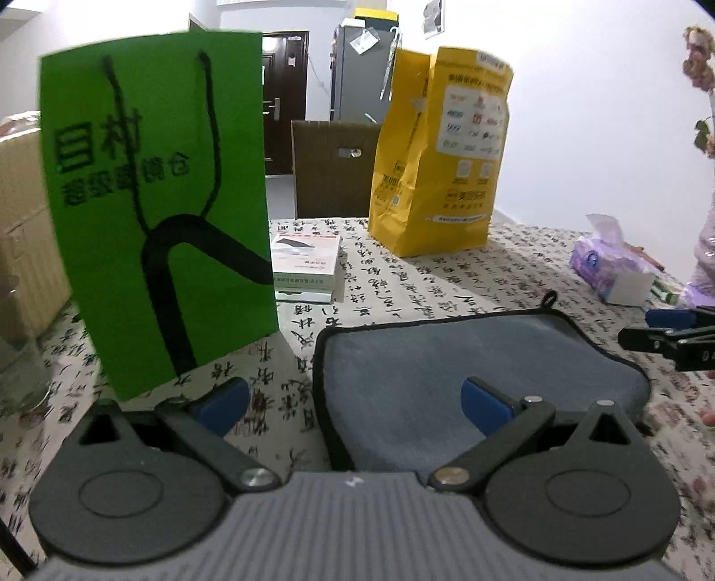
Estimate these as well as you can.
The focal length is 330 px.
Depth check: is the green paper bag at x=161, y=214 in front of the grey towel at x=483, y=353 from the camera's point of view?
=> Yes
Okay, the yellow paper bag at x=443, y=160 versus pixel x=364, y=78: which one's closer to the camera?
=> yellow paper bag at x=443, y=160
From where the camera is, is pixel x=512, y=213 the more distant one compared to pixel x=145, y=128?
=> Yes
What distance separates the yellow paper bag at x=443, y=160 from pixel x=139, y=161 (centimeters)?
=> 35.1
